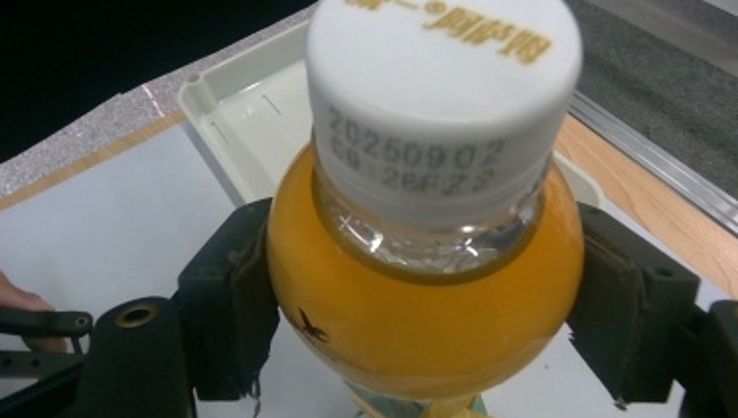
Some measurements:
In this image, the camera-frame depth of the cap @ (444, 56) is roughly 0.05 metres.
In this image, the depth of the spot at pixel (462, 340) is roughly 0.07 metres.
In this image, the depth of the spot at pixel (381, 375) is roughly 0.07 metres.
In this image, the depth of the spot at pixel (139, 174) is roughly 0.38 metres.
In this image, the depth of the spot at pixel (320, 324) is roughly 0.07 metres.
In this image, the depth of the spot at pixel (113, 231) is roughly 0.36 metres.
